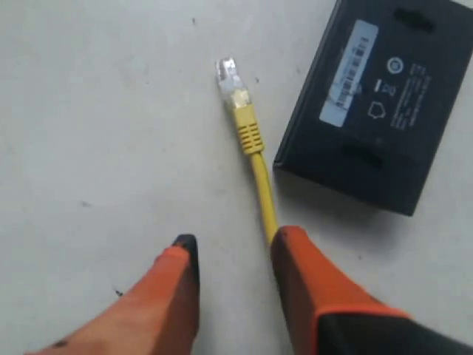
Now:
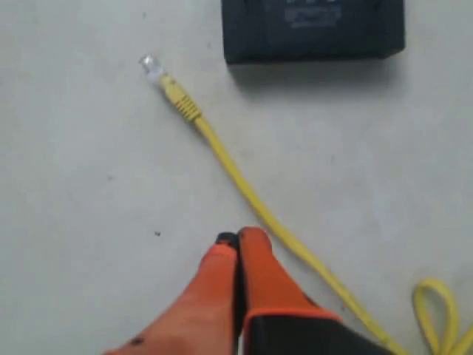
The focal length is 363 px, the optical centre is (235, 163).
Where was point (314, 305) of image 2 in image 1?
on the gripper
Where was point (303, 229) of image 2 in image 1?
hidden
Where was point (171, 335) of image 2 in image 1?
on the gripper
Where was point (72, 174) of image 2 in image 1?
[37, 186]
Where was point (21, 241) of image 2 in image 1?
out of view
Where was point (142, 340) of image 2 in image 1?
on the gripper
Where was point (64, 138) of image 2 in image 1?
[43, 139]
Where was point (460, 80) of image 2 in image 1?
out of view
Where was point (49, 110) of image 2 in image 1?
[37, 100]
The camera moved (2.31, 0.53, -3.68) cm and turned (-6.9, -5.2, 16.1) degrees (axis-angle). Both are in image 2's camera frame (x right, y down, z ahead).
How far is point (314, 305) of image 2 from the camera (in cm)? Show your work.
Match in image 1: it moves with the camera, so can't triangulate
Estimated depth ≈ 7.6 cm
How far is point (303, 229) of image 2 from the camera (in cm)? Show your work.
Match in image 1: hidden, so can't triangulate
Estimated depth ≈ 19.9 cm
